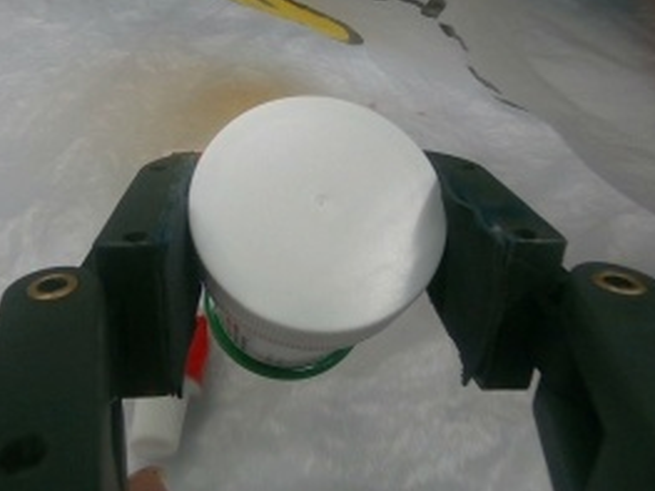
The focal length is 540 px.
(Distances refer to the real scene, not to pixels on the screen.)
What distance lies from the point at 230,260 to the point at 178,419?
10.0 cm

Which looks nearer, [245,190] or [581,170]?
[245,190]

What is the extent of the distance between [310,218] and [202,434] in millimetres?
108

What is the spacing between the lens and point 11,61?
25.4cm

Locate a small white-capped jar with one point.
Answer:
[317,233]

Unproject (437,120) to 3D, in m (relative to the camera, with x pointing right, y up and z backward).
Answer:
(0.055, 0.064, -0.282)

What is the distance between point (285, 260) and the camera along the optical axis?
2.94 inches

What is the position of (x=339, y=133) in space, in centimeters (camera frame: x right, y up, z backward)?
(0.2, 1.7, -8.4)

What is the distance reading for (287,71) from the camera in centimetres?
29.0

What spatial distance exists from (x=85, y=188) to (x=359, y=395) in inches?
5.26

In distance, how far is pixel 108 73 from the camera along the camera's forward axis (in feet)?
0.856

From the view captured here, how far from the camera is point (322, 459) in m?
0.162

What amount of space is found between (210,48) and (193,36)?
1.5cm

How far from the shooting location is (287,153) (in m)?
0.081

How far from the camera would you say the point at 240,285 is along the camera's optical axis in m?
0.073

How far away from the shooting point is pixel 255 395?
171mm

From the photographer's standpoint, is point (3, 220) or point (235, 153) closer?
point (235, 153)

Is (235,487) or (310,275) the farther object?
(235,487)
